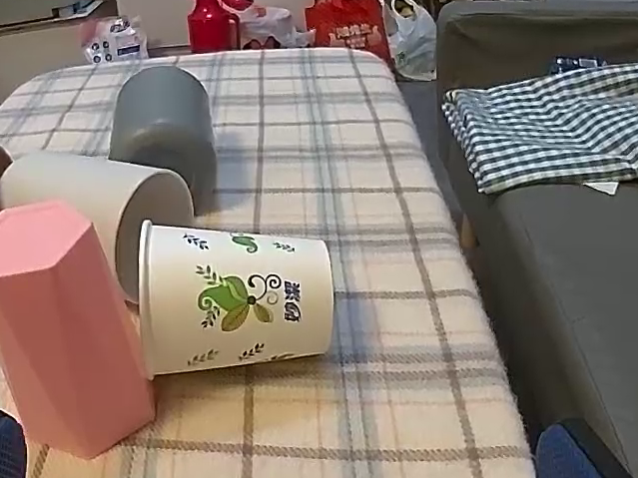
Input: What gripper opening do I need for the leaf-printed paper cup at x=220, y=296?
Output: approximately 2.2 in
Input: How long is it, the leaf-printed paper cup at x=220, y=296?
Output: approximately 3.1 in
Input: Which is farther away in this picture, the pink cup at x=64, y=337 or the checked cloth at x=613, y=121?
Output: the checked cloth
Input: Identify whichever of the white cup at x=120, y=198 and the leaf-printed paper cup at x=220, y=296 lies farther from the camera.
Output: the white cup
Input: Between the leaf-printed paper cup at x=220, y=296 and the checked cloth at x=613, y=121, what's the distance?
Output: approximately 31.2 in
